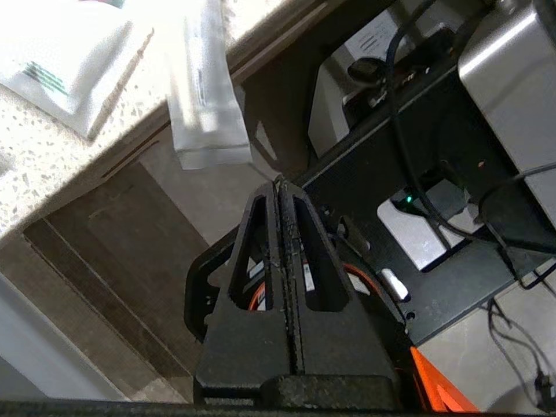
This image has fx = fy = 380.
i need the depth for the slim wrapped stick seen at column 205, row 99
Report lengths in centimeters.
Maybe 19.6 cm.
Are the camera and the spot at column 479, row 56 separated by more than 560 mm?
No.
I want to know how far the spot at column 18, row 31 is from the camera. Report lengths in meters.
0.188 m from the camera.
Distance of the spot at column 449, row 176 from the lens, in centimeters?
Maybe 25.1 cm.
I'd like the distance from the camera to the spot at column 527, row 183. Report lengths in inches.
9.9 in, roughly.
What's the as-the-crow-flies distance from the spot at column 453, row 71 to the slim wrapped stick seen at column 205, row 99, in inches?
Just about 5.8 in.
